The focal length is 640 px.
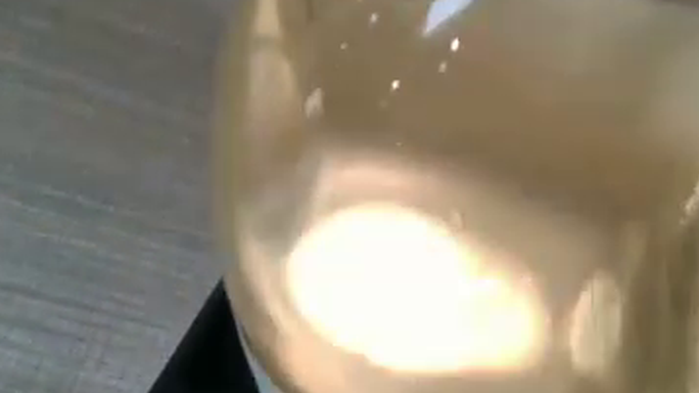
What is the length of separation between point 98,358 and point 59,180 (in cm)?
5.0

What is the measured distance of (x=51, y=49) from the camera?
19.8cm

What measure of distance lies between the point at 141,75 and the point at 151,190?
0.133ft

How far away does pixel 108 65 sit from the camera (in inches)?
7.89

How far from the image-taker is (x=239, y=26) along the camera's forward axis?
0.716ft

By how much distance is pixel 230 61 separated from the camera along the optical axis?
0.211 m

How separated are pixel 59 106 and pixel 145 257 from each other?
52mm

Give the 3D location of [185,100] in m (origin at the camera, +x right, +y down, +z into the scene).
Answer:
(-0.048, -0.029, 0.200)

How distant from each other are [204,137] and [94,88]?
1.32 inches

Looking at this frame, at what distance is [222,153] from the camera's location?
19.4 cm

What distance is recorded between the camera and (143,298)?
166 millimetres

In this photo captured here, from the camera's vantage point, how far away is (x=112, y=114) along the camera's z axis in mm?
192

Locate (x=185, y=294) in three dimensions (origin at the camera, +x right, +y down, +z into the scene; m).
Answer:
(-0.042, 0.025, 0.169)

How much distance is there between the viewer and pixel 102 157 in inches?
7.24

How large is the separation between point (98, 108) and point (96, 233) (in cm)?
4.0

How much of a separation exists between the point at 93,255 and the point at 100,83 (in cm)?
5.6

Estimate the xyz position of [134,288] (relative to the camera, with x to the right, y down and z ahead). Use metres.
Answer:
(-0.053, 0.023, 0.167)

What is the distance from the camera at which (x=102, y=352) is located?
0.157 m
